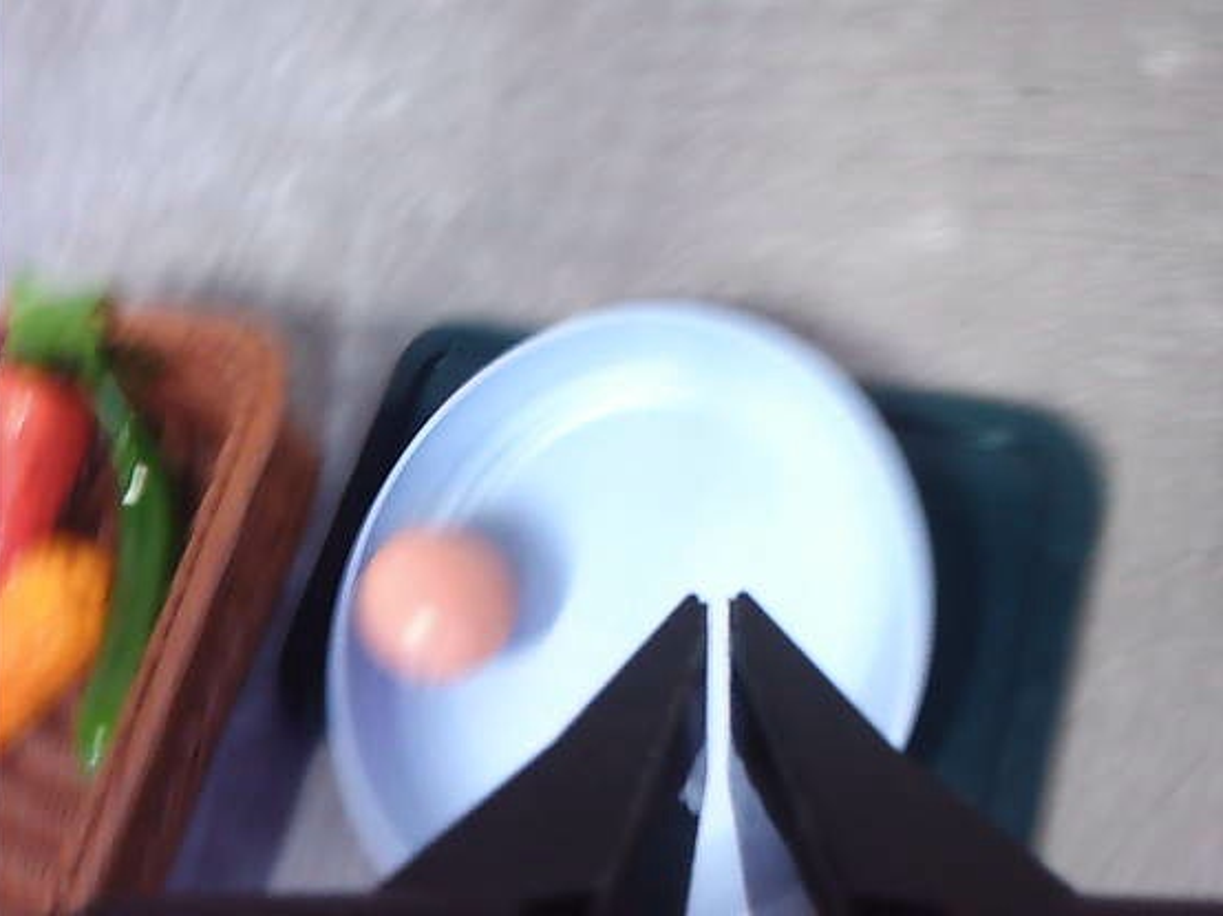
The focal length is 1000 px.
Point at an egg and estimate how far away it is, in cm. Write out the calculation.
Location: (438, 597)
Edge pixels: (356, 605), (515, 605)
Apparent size = 515 - 356 = 159 px
Physical size ≈ 5.1 cm
Distance from the camera = focal length * physical size / apparent size = 1000 * 5.1 / 159 = 32.1 cm
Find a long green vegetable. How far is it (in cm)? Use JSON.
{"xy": [56, 329], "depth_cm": 40.4}
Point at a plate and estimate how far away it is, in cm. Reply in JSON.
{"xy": [647, 453], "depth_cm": 33.7}
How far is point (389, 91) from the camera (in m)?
0.47
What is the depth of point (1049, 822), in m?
0.26
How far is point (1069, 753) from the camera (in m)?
0.27
